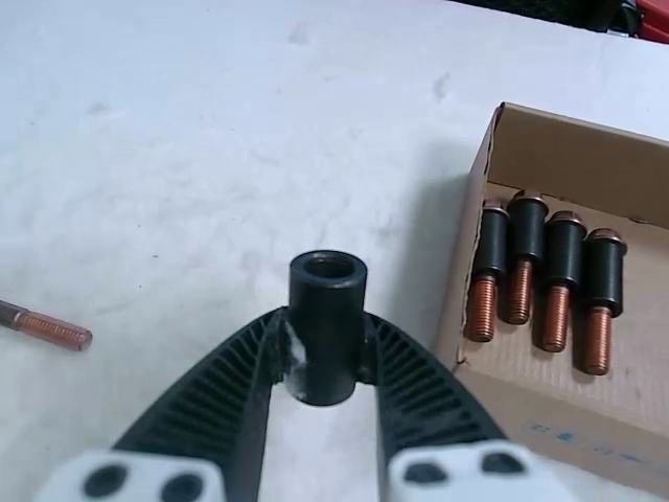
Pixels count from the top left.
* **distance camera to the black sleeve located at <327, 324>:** 11.9 cm.
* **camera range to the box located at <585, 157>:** 23.9 cm.
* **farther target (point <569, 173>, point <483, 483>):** Point <569, 173>.
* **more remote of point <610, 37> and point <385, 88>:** Point <610, 37>.
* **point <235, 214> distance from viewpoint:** 24.6 cm.
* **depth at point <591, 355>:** 20.4 cm.
